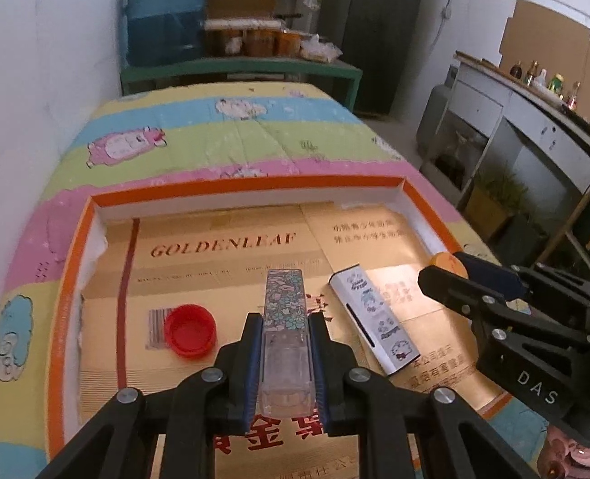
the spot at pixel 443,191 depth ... 1.33 m
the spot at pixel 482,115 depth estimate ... 0.98 m
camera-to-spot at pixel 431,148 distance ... 1.35 m
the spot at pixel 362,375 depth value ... 0.08 m
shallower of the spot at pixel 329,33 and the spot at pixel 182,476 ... The spot at pixel 182,476
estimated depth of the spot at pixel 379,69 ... 1.75 m
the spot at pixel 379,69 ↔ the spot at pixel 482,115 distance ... 1.07 m
